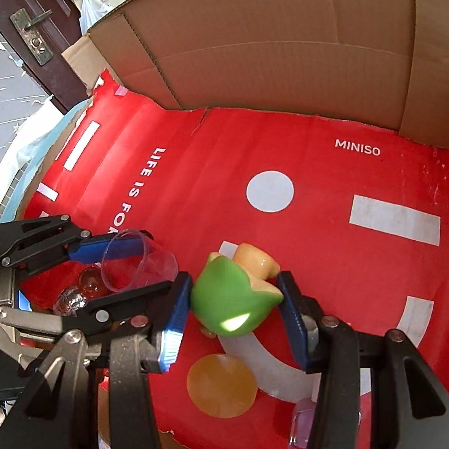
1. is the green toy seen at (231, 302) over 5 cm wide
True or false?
false
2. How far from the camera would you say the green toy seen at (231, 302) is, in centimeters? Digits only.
9.6
